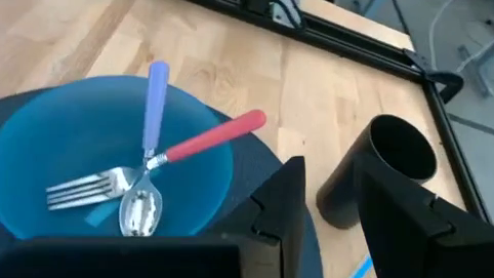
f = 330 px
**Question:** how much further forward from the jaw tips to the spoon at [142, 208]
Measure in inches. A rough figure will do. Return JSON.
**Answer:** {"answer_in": 6}

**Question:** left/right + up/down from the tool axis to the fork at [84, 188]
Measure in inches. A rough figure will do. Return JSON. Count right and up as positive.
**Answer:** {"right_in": -8, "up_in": -4}

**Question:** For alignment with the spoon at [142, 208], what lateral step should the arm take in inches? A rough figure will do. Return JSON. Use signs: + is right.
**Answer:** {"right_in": -6}

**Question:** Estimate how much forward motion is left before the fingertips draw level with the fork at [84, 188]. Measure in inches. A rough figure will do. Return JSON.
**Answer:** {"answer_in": 6}

